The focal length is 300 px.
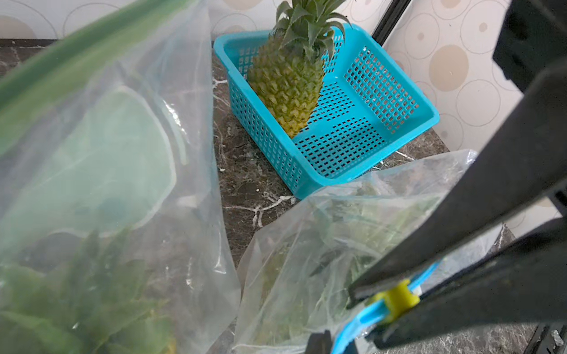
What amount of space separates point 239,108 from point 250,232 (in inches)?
6.97

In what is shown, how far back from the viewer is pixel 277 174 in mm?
481

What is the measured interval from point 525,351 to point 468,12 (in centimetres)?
66.1

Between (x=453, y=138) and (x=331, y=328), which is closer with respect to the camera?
(x=331, y=328)

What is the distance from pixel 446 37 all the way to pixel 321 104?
0.39 meters

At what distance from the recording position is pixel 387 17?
2.569 ft

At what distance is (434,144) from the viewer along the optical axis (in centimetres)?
67.4

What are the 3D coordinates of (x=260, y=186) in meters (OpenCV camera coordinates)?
(-0.030, 0.013, 0.458)

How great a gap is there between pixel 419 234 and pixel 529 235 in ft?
0.10

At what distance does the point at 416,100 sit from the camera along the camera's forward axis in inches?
22.12

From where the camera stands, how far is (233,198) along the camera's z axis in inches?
17.10

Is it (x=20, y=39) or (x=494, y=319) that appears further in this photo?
(x=20, y=39)

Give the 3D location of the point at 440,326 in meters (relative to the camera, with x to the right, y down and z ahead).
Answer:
(0.042, 0.037, 0.075)

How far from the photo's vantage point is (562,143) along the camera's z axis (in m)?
0.06

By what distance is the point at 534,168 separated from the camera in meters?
0.06

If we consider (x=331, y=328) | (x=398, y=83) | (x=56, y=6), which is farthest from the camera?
(x=398, y=83)

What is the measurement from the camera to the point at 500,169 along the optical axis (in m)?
0.06
